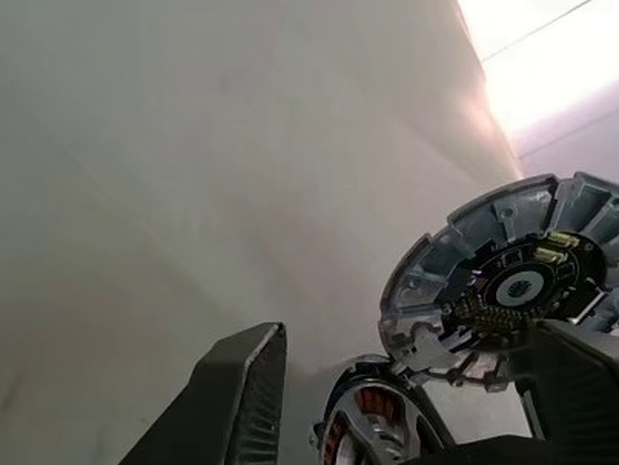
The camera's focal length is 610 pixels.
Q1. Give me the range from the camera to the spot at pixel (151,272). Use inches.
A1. roughly 6.6 inches

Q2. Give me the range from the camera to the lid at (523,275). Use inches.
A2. roughly 5.9 inches

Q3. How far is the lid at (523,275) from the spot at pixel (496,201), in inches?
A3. roughly 1.2 inches

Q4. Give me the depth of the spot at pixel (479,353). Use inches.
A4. roughly 6.7 inches

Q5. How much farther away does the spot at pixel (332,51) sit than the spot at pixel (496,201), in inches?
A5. roughly 9.2 inches

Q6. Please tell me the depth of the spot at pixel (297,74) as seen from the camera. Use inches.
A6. roughly 12.1 inches

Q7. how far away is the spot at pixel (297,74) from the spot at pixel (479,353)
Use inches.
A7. roughly 7.4 inches

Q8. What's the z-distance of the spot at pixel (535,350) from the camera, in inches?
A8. roughly 4.3 inches

